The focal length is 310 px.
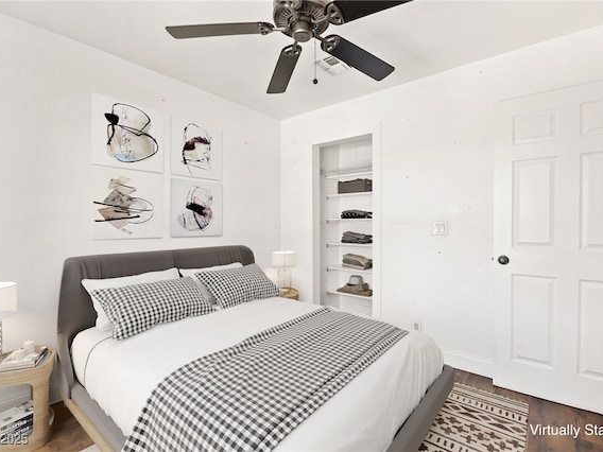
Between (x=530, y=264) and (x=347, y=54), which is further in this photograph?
(x=530, y=264)

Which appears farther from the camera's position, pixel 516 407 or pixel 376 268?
pixel 376 268

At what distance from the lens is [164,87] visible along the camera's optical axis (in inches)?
110

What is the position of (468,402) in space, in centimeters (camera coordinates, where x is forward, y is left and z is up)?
(213, -118, -124)

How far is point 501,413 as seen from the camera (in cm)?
201

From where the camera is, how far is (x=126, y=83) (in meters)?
2.55

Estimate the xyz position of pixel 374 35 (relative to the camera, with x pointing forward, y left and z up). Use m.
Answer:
(2.17, -0.52, 1.35)

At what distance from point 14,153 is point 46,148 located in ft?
0.57

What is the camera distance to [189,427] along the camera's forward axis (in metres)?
1.12

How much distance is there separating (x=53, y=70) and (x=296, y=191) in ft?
7.95

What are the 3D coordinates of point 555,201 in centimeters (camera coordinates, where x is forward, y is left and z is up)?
(218, -183, 18)

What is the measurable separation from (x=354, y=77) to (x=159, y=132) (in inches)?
71.1

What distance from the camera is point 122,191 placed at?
8.26ft

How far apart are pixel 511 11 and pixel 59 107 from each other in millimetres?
3094

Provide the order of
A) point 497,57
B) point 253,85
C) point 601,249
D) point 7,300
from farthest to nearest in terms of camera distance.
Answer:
point 253,85 > point 497,57 > point 601,249 > point 7,300

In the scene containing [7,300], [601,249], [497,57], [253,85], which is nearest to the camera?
[7,300]

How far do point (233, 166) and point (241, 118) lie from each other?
0.57 metres

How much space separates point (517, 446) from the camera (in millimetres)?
1709

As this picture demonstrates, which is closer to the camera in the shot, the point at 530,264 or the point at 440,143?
the point at 530,264

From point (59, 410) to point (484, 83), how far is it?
13.2ft

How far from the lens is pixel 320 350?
1595mm

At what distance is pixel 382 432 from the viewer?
124 centimetres

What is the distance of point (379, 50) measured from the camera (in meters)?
2.36
